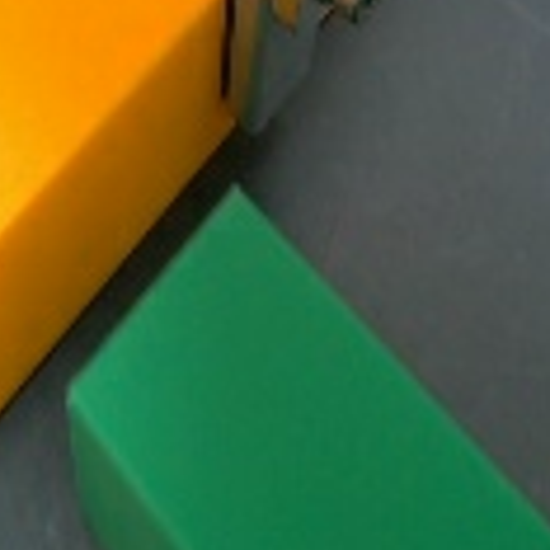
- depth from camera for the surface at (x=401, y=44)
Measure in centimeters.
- Around 17.0 centimetres
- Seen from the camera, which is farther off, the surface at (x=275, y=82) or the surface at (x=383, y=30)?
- The surface at (x=383, y=30)
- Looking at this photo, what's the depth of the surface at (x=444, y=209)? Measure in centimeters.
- Around 15.6 centimetres
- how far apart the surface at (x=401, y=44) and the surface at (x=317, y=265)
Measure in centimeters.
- Around 4.9 centimetres
